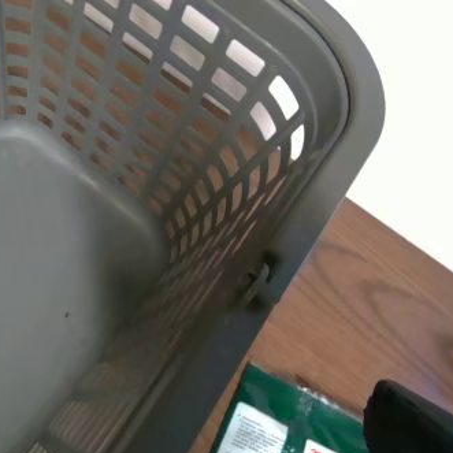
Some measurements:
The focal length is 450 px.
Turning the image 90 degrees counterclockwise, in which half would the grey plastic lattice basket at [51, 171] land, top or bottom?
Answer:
bottom
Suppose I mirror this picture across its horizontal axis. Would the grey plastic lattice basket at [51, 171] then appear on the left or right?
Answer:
left
